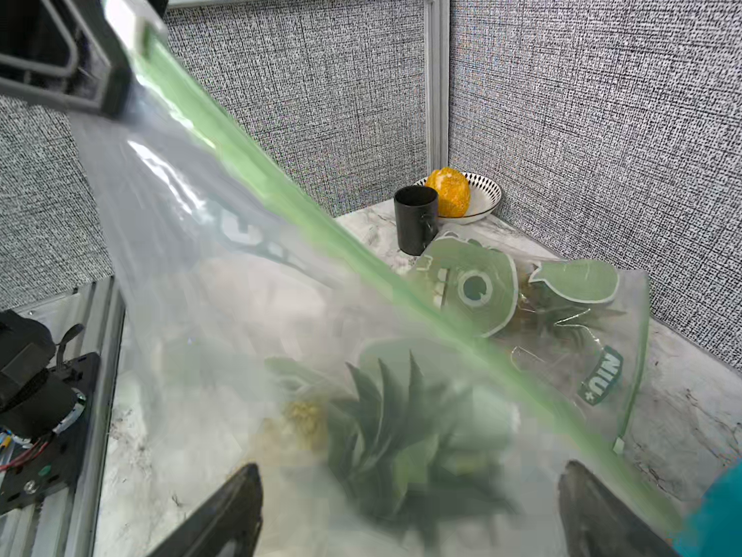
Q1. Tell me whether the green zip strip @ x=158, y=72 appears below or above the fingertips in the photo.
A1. above

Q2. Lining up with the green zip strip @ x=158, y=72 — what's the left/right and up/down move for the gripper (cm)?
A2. left by 7.0 cm / up by 9.7 cm

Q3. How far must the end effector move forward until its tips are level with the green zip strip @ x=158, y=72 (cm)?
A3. 4.4 cm

